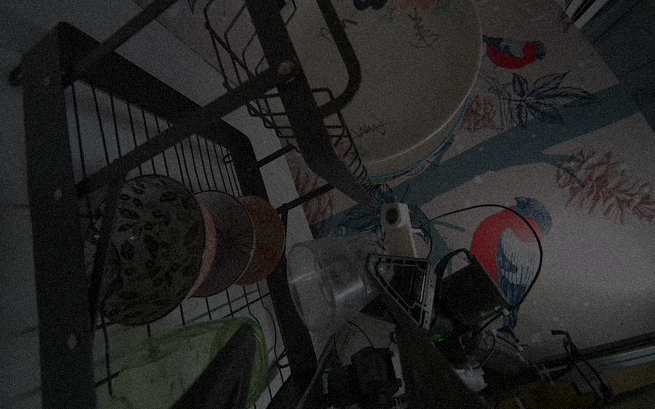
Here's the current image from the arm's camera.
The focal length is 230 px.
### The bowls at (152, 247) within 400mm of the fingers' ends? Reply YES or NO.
YES.

